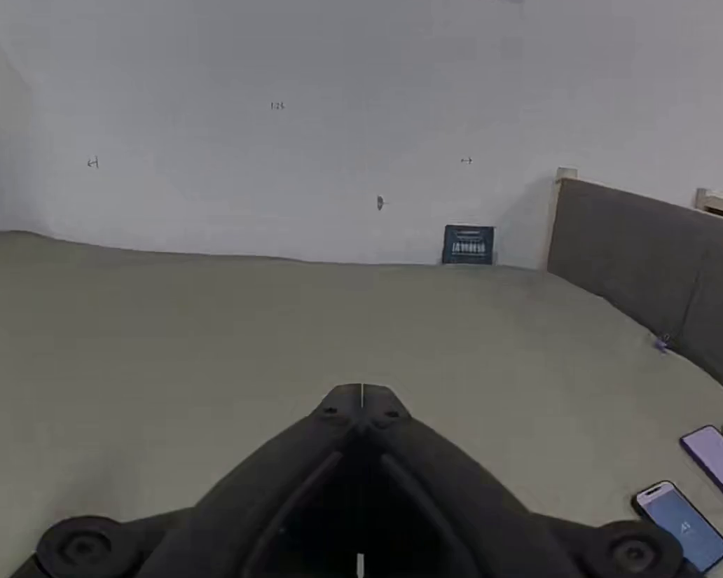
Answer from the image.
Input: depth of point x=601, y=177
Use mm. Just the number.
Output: 1228
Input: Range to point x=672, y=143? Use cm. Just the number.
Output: 119.6
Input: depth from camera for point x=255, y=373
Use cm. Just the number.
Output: 63.5
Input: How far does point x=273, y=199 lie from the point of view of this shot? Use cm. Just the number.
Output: 118.1
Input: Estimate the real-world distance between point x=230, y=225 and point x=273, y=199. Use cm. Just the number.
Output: 16.1
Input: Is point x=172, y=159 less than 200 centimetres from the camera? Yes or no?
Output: Yes
